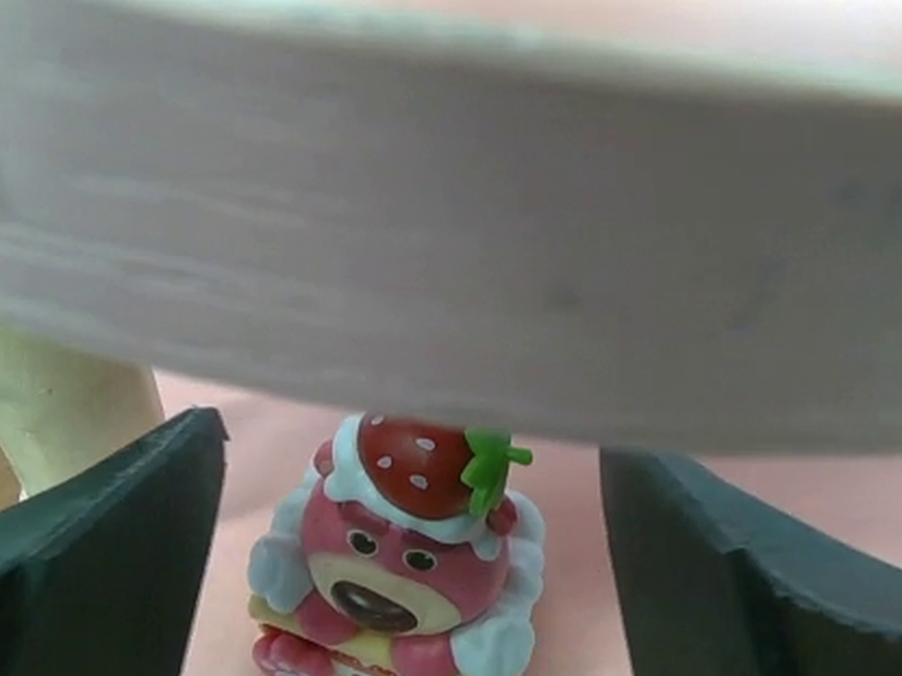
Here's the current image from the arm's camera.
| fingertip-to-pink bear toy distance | 0.022 meters |
